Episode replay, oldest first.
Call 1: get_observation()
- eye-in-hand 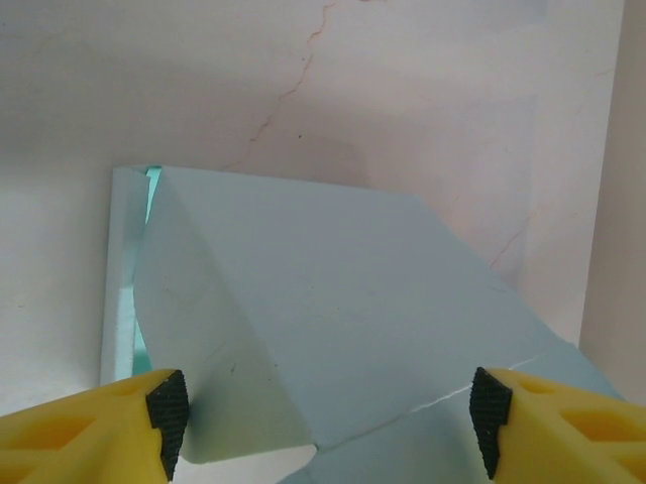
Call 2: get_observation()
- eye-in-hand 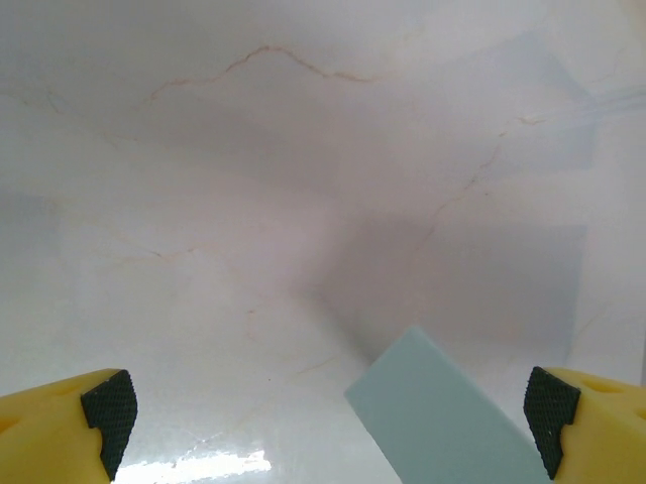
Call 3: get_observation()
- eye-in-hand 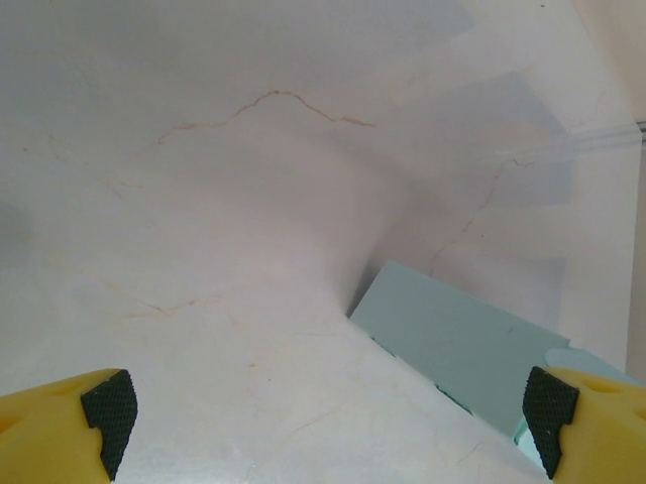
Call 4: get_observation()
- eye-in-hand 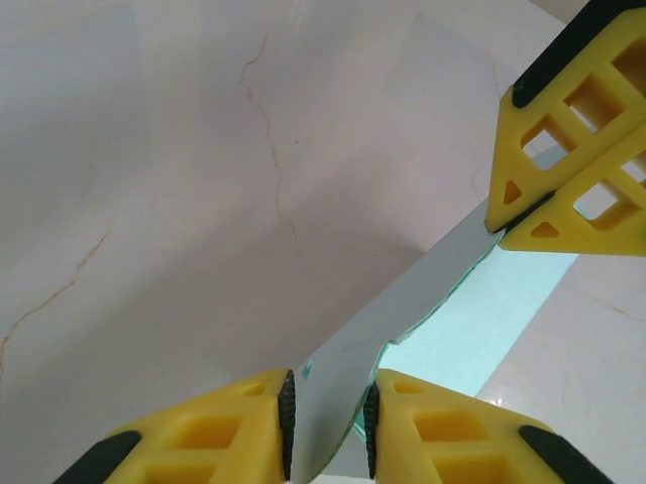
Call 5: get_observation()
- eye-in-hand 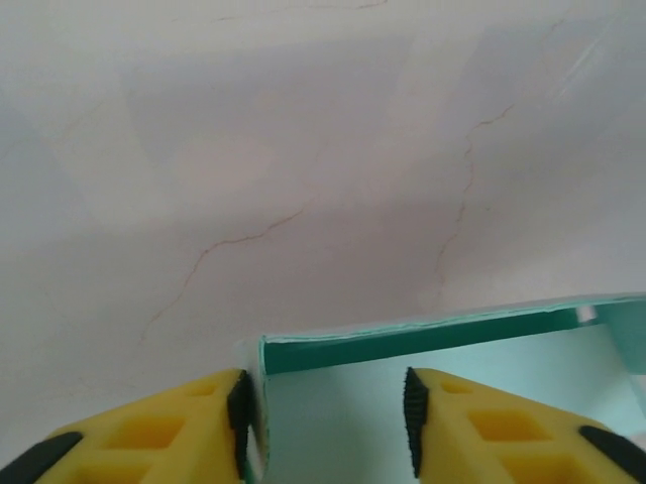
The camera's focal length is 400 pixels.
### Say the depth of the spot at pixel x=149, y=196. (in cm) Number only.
26.5

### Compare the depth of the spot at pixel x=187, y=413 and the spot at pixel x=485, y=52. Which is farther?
spot at pixel x=485, y=52

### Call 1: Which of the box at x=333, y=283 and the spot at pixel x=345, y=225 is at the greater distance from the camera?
spot at pixel x=345, y=225

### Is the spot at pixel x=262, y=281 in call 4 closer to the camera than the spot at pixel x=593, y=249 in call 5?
yes

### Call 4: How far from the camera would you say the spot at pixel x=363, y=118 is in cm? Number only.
33.3

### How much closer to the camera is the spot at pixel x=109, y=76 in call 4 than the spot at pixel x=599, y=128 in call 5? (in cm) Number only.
8.3

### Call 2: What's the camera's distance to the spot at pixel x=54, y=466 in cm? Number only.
6.9

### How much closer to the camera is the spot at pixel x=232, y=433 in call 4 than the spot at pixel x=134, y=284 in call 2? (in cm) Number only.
8.8

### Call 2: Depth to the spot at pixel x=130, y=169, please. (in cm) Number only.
15.7

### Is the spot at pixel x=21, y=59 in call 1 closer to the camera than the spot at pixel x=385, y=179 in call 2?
yes

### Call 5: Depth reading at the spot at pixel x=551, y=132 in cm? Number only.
35.1

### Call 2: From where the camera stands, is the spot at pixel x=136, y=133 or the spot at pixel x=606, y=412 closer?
spot at pixel x=606, y=412

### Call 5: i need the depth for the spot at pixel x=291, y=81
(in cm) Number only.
33.1

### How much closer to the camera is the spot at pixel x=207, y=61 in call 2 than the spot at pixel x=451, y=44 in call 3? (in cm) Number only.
11.3

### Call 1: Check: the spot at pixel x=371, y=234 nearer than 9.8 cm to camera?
no

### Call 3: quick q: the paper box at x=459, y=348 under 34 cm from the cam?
yes

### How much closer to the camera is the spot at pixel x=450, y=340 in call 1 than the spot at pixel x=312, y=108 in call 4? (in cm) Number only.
18.9

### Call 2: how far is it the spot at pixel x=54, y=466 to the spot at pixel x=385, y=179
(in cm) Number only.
21.1

